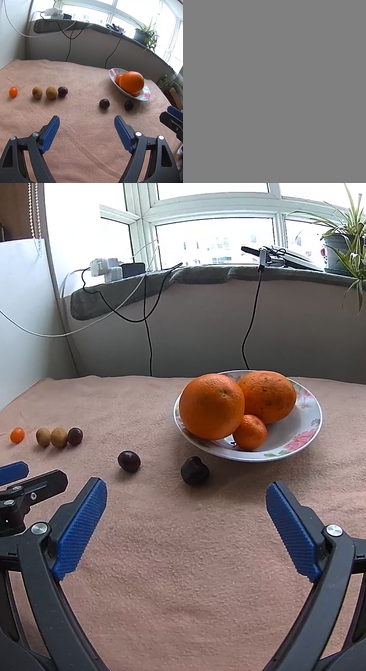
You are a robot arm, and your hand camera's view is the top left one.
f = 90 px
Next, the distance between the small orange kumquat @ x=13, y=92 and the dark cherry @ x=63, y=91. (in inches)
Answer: About 5.0 in apart.
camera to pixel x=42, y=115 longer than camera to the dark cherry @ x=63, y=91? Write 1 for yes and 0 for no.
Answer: 0
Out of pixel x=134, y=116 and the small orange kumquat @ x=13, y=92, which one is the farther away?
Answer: Pixel x=134, y=116 is further away.
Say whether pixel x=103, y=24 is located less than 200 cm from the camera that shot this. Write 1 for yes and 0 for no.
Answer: 1
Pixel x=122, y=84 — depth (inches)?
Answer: Pixel x=122, y=84 sits about 9.1 in away.
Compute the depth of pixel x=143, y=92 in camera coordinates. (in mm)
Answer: Approximately 291 mm.
